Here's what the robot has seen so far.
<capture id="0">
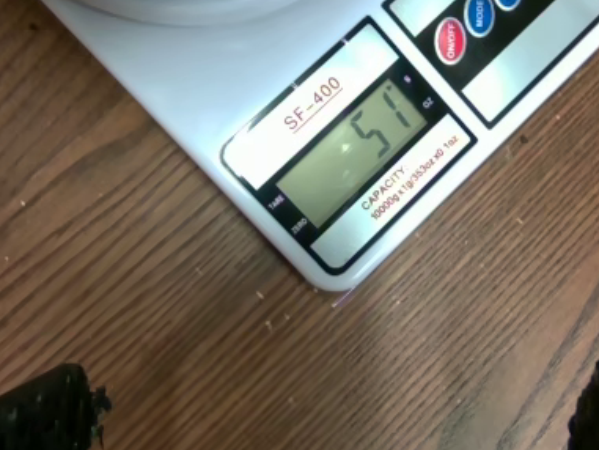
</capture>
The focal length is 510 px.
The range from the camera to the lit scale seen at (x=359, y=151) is 0.164 m.
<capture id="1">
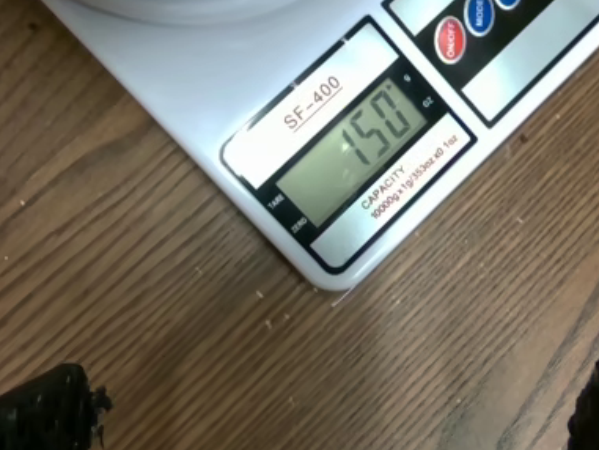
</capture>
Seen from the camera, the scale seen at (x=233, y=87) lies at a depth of 0.164 m.
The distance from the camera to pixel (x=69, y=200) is 0.183 m.
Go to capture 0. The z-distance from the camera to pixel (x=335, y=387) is 0.178 m.
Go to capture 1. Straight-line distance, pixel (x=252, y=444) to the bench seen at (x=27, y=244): 0.103 m.
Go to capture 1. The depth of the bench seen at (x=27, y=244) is 0.183 m.
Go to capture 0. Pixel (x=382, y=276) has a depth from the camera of 0.180 m.
